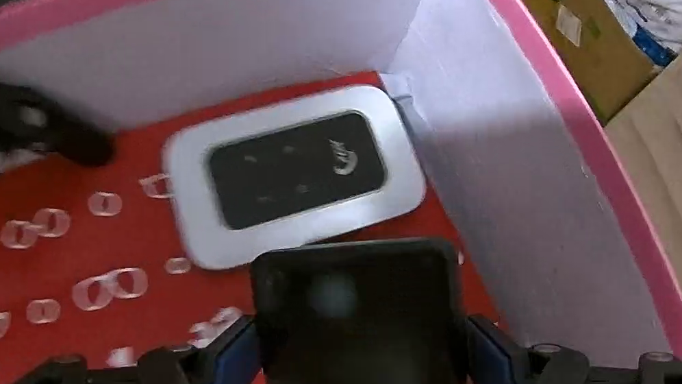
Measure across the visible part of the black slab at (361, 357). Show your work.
Actual size ≈ 5.1 cm
Edges: (262, 362), (464, 352)
Size in the image = √((464 - 262)² + (362 - 352)²) = 202 px
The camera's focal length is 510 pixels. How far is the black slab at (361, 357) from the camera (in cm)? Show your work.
Depth = focal length · actual size / size in the image = 510 · 5.1 / 202 = 12.9 cm
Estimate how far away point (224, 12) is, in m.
0.17
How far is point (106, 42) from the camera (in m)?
0.16
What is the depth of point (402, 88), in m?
0.24
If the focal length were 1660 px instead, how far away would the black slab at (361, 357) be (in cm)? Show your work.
Depth = focal length · actual size / size in the image = 1660 · 5.1 / 202 = 41.9 cm
